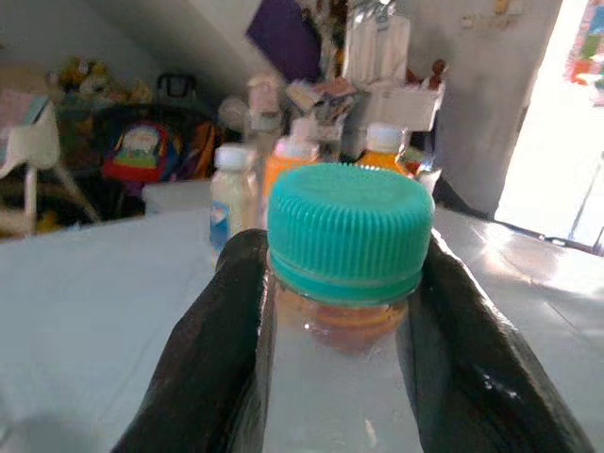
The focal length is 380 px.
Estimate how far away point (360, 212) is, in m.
0.062
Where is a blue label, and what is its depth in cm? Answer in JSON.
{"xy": [219, 216], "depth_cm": 39.1}
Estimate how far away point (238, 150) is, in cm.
38.7
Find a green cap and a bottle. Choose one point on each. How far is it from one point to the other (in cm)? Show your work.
Green cap: at (349, 226), depth ≈ 6.1 cm
Bottle: at (233, 191), depth ≈ 38.4 cm
Gap across the image ≈ 8.3 cm
Depth gap = 38.4 - 6.1 = 32.3 cm
Total distance = √(gap across the image² + depth gap²) = √(8.3² + 32.3²) = 33.3 cm
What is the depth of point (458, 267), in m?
0.072
